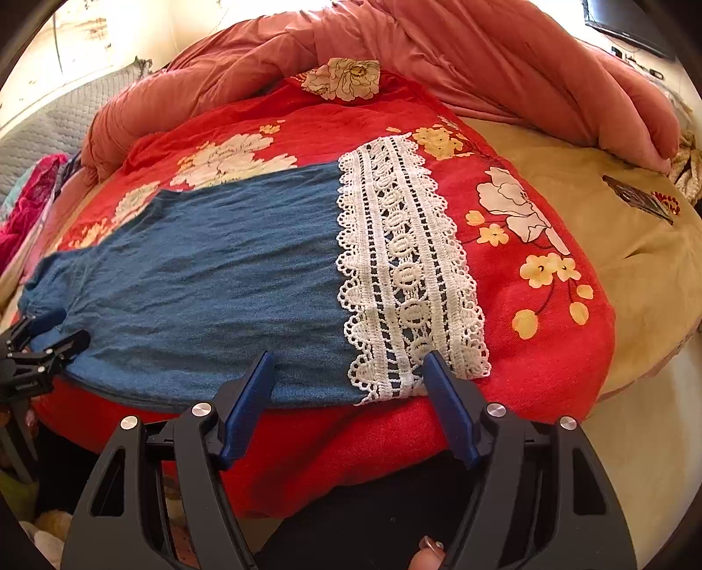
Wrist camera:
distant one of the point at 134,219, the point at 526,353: point at 134,219
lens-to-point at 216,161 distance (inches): 13.6
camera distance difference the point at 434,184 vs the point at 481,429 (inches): 3.8
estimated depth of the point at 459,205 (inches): 7.0
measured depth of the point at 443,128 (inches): 11.3
